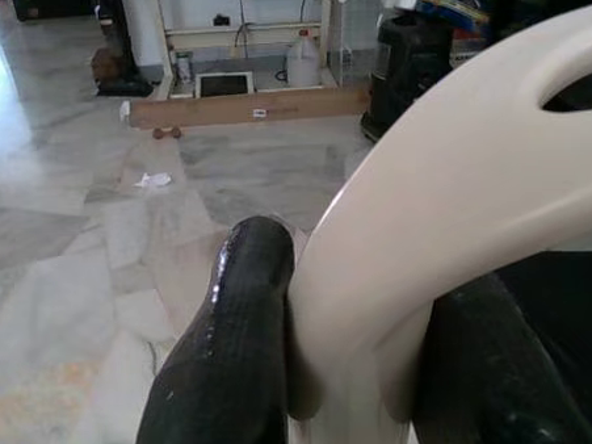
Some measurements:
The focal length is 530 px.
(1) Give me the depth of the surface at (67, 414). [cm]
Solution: It's 97.7 cm away.
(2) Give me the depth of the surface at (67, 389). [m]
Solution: 1.028 m, roughly.
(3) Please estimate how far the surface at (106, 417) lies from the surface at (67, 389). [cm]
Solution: 11.9 cm or so.
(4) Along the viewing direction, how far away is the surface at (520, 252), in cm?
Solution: About 6.7 cm from the camera.
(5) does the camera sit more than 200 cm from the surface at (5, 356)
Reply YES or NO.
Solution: NO
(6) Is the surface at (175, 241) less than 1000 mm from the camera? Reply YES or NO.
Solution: NO
